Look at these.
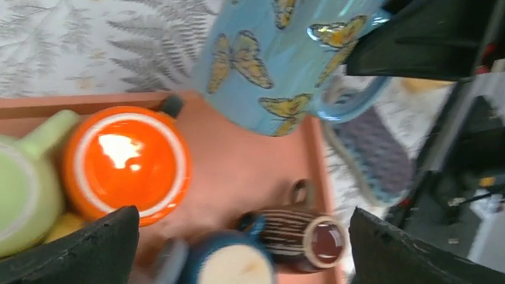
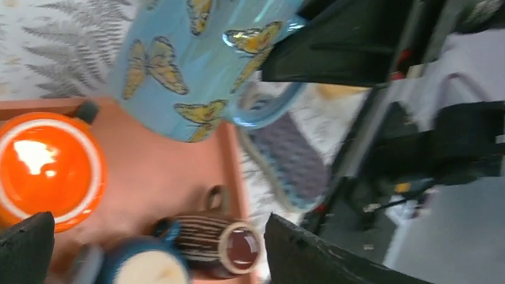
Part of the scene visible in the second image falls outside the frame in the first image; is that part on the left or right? right
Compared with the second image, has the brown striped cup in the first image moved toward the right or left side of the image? right
